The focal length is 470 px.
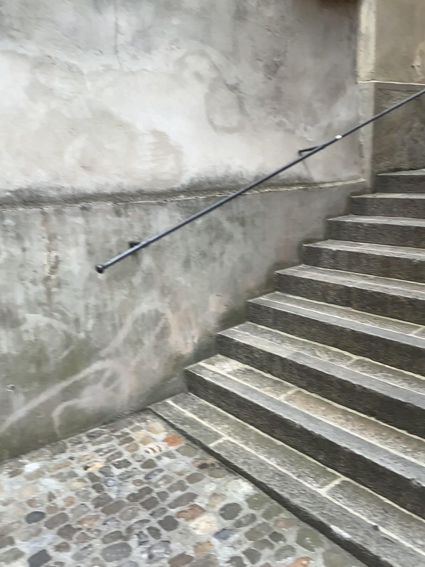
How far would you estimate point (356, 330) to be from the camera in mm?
2770

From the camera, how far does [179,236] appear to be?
309 cm

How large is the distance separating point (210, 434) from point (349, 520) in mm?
881

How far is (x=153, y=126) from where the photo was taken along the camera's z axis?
297cm

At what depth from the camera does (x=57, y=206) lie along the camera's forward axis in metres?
2.58

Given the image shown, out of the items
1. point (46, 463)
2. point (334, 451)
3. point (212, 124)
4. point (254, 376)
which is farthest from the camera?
point (212, 124)

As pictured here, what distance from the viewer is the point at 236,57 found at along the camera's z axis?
11.0 feet

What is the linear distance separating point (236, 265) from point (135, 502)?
1.77m

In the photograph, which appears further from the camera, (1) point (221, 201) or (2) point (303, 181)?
(2) point (303, 181)

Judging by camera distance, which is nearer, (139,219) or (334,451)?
(334,451)

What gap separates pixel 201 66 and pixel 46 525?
9.18ft

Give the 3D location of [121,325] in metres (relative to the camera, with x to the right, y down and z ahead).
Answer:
(-0.54, 0.29, 2.87)

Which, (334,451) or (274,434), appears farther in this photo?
(274,434)

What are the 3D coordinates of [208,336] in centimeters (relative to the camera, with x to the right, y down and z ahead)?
(-2, 41, 328)

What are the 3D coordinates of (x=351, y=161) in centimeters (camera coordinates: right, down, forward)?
(122, -101, 412)

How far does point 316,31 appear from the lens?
380cm

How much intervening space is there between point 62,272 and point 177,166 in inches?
41.0

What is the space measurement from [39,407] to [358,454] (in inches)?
65.6

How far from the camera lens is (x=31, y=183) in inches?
98.4

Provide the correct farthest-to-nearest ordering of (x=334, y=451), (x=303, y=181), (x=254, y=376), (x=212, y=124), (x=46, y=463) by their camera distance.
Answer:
(x=303, y=181)
(x=212, y=124)
(x=254, y=376)
(x=46, y=463)
(x=334, y=451)

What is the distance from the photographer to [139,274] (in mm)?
2922

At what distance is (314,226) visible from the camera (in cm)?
386

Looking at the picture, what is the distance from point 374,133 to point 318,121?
0.65 m
